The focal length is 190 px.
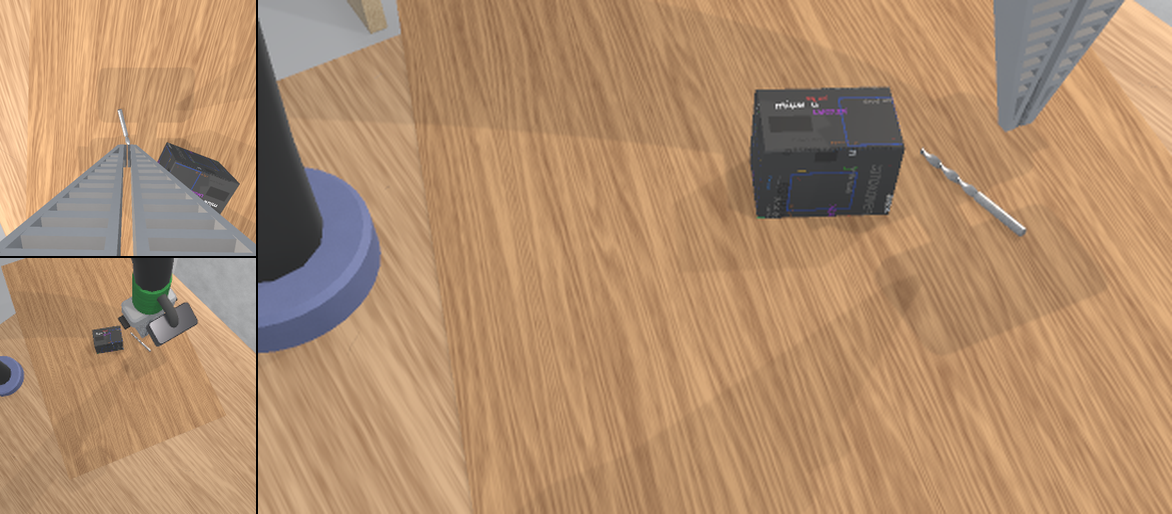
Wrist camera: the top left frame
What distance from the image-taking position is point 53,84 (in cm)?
19.8

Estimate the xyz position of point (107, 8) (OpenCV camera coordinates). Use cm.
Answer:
(-1.9, -11.0, 17.9)

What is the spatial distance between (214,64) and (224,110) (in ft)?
0.158

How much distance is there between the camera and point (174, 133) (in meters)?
0.212

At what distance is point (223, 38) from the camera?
185 millimetres

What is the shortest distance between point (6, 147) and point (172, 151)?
0.185 meters

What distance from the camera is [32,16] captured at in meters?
0.181

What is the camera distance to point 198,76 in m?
0.195

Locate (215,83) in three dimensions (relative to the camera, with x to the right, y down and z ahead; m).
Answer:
(0.087, -0.045, 0.197)

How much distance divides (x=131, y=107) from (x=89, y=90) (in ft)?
0.154

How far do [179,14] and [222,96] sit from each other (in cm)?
9.0

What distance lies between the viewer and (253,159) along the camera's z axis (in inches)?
8.63

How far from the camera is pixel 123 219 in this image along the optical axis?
0.245 m

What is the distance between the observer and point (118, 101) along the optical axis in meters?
0.203

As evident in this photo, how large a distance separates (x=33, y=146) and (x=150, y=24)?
0.582ft

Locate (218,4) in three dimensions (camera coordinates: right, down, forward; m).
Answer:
(0.081, -0.110, 0.177)

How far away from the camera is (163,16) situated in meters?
0.180
